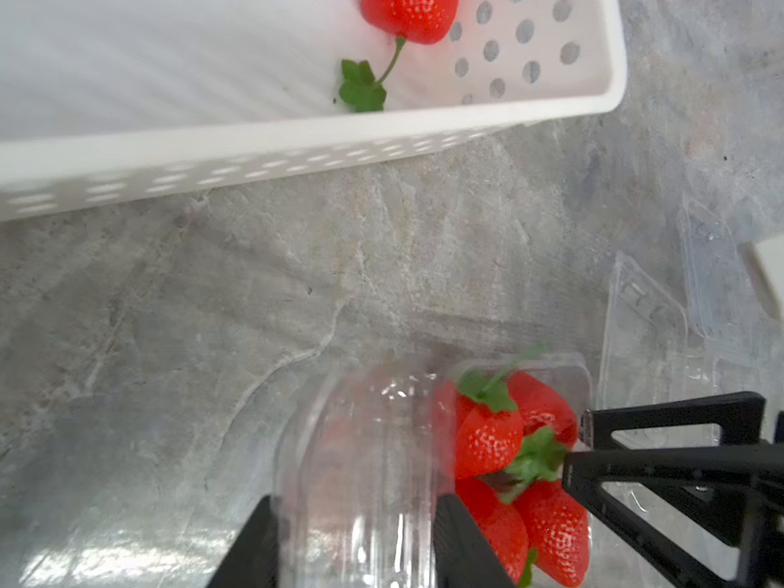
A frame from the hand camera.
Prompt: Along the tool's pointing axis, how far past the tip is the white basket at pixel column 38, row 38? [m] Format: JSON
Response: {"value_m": 0.082}

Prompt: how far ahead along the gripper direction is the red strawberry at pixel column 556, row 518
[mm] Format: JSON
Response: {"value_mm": 62}

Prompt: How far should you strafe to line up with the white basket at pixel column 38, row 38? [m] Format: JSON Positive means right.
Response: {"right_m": -0.096}

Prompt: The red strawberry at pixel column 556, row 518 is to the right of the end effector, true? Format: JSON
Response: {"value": true}

